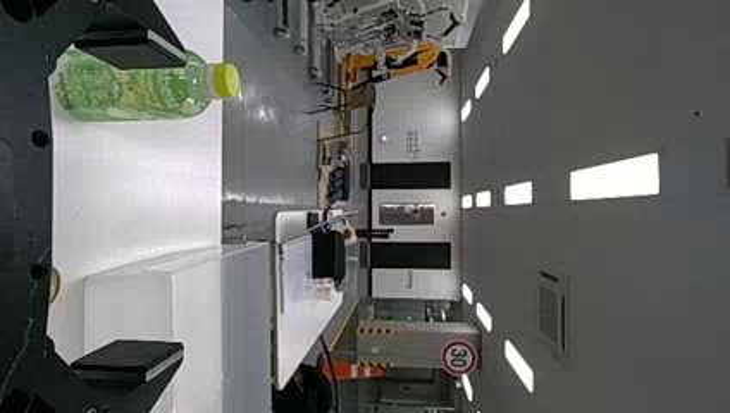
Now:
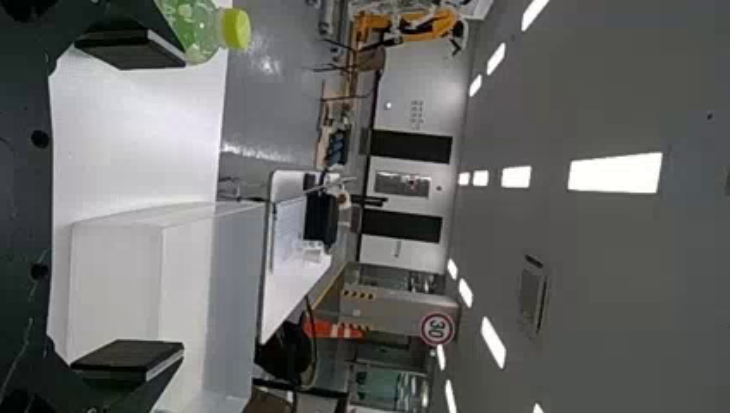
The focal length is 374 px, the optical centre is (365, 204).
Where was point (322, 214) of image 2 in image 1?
[329, 250]
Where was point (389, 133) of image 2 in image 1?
[388, 165]
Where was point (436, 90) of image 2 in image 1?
[428, 119]
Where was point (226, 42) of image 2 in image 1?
[218, 93]
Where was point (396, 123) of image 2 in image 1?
[394, 154]
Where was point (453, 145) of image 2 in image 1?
[452, 170]
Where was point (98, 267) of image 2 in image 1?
[110, 317]
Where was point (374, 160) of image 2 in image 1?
[376, 193]
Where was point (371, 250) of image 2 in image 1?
[382, 283]
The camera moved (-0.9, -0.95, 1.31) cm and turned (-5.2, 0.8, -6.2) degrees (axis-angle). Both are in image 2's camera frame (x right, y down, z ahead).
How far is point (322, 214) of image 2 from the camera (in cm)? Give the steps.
Match in image 1: (329, 250)
Lens distortion: small
With the camera's turn undone = (329, 250) rotated by (5.2, -0.8, 6.2) degrees = (321, 212)
Disparity in y = 212 - 214 = -2 px, too small to triangulate
Estimated depth: about 140.7 cm
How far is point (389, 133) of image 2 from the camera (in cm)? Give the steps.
Match in image 1: (388, 165)
Lens distortion: small
With the camera's turn undone = (388, 165) rotated by (5.2, -0.8, 6.2) degrees = (389, 133)
Disparity in x = 389 - 389 = 0 px, too small to triangulate
Estimated depth: about 783.5 cm
